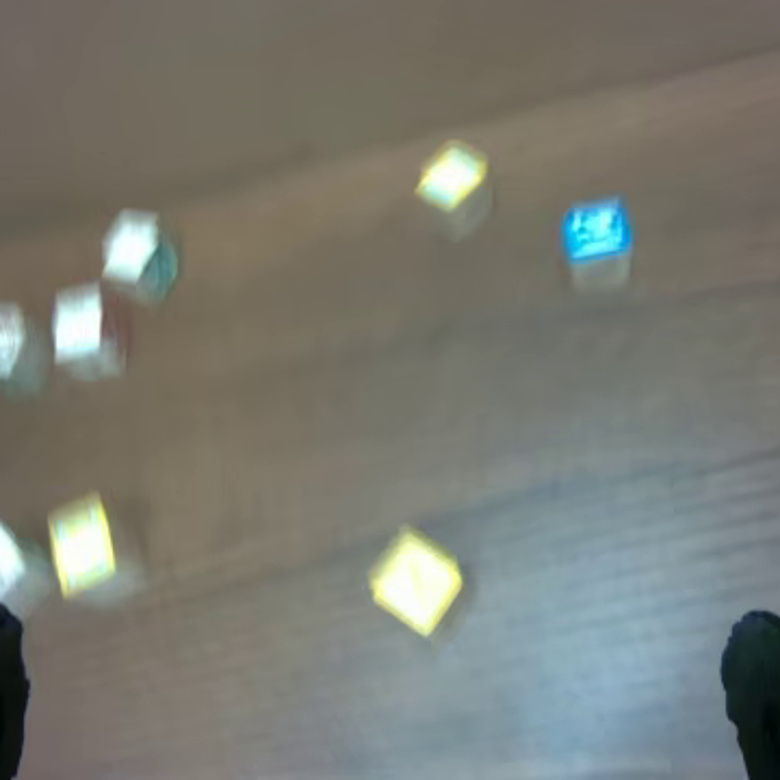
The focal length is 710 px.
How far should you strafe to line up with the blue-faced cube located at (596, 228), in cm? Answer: 10.2 cm to the right
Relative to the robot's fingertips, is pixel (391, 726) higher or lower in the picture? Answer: Lower
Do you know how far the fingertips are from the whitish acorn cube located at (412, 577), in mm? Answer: About 206 mm
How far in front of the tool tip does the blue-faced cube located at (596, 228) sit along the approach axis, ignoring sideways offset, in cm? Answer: About 28.2 cm
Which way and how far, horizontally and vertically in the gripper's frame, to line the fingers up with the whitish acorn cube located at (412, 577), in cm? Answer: 0.8 cm to the right, then 12.4 cm down
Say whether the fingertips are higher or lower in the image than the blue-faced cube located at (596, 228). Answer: Lower
